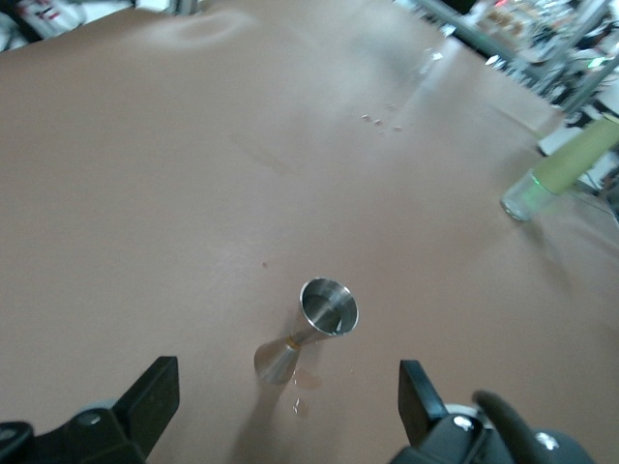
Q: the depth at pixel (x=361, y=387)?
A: about 0.384 metres
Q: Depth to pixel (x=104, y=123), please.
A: about 0.456 metres
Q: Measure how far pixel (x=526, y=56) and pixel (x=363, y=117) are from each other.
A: about 1.988 metres
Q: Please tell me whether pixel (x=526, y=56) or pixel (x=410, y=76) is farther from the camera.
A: pixel (x=526, y=56)
